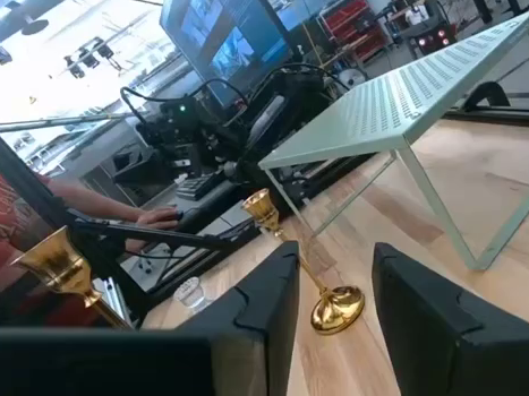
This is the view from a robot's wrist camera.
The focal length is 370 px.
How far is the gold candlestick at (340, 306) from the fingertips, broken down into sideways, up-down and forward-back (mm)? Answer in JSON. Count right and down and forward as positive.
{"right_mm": 30, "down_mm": 200, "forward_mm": 239}

